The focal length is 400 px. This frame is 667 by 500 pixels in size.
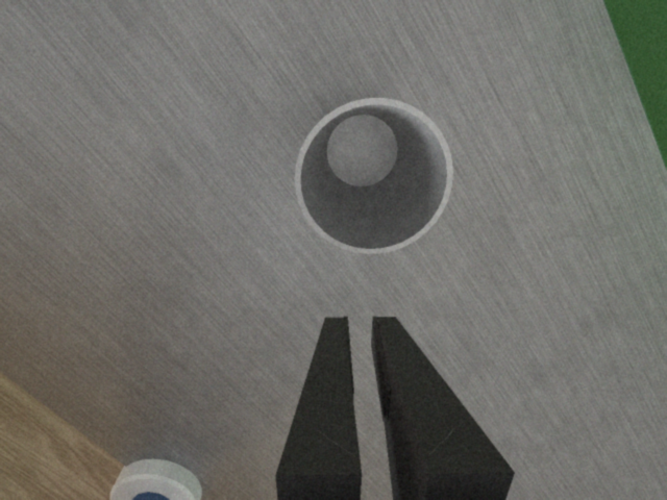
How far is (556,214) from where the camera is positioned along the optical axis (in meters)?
0.30

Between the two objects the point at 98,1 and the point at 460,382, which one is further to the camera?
the point at 460,382

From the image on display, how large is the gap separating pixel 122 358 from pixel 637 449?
0.52 m

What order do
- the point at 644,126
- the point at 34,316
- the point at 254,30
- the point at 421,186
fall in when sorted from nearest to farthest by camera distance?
the point at 421,186, the point at 254,30, the point at 644,126, the point at 34,316

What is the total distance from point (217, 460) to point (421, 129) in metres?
0.39

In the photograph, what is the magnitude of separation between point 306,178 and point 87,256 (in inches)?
8.50

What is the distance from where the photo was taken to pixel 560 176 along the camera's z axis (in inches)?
11.52

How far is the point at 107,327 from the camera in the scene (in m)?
0.35

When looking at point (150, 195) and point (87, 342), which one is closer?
point (150, 195)

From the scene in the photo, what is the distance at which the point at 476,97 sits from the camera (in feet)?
0.89

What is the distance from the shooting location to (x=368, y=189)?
0.937ft

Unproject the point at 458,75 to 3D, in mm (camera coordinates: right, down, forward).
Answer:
(83, -117, 265)

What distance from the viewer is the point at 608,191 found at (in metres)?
0.30

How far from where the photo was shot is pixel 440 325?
0.34 metres

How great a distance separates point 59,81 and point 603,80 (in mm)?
367

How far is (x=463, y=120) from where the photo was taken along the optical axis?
277mm

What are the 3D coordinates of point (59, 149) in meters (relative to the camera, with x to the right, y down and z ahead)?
(-0.197, -0.072, 0.285)
